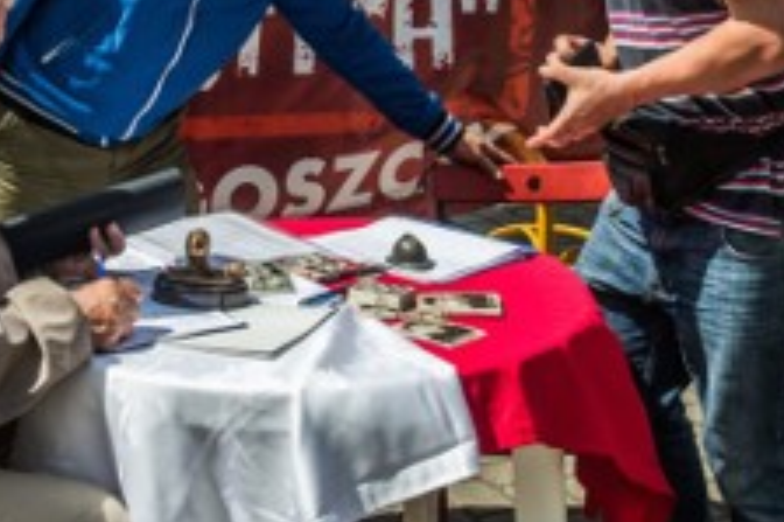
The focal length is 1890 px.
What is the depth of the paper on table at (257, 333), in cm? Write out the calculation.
Endpoints: (176, 344), (339, 307)
Real span: about 28.5 cm
Apparent span = sqrt((339 - 176)^2 + (344 - 307)^2) = 167 px
Distance from the camera = focal length * real span / apparent span = 1890 * 28.5 / 167 = 322.5 cm
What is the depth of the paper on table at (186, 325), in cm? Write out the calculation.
Endpoints: (112, 349), (244, 321)
Real span: about 23.7 cm
Apparent span = sqrt((244 - 112)^2 + (349 - 321)^2) = 135 px
Distance from the camera = focal length * real span / apparent span = 1890 * 23.7 / 135 = 331.8 cm
